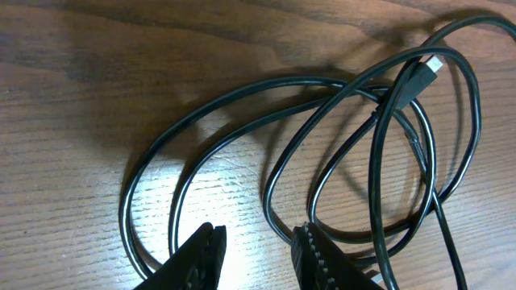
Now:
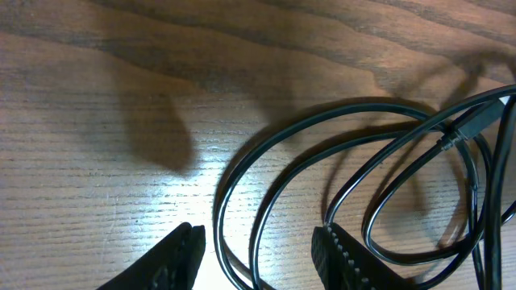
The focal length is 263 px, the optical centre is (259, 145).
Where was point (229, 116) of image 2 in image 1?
[113, 107]
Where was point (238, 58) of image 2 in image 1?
[109, 42]
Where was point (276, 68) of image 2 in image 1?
[159, 50]
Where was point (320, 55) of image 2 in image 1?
[208, 33]
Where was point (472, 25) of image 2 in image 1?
out of view
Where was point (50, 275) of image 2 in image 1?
out of view
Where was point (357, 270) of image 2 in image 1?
on the gripper
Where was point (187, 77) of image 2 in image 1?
[52, 67]
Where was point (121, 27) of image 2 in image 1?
out of view
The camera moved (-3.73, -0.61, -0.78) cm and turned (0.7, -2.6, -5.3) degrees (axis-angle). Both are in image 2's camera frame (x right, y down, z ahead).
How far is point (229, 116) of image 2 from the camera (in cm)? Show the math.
Match in image 1: (113, 107)
Lens distortion: small
With the camera's turn undone = (113, 107) rotated by (-0.7, 2.6, 5.3) degrees = (132, 99)
Parallax in x = 132 - 229 = -97 px
Pixels from centre = 132 - 259 = -127 px
Depth = (focal length * move right - pixels from centre * move ahead) / parallax = (263 * (-3.73) - (-127) * (-0.78)) / (-97) = (-980.99 - 99.06) / (-97) = -1080.05 / (-97) = 11.1 cm
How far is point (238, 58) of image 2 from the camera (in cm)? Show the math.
Match in image 1: (109, 42)
Lens distortion: small
With the camera's turn undone = (109, 42) rotated by (-0.7, 2.6, 5.3) degrees = (135, 36)
Parallax in x = 135 - 238 = -103 px
Pixels from centre = 135 - 259 = -124 px
Depth = (focal length * move right - pixels from centre * move ahead) / parallax = (263 * (-3.73) - (-124) * (-0.78)) / (-103) = (-980.99 - 96.72) / (-103) = -1077.71 / (-103) = 10.5 cm
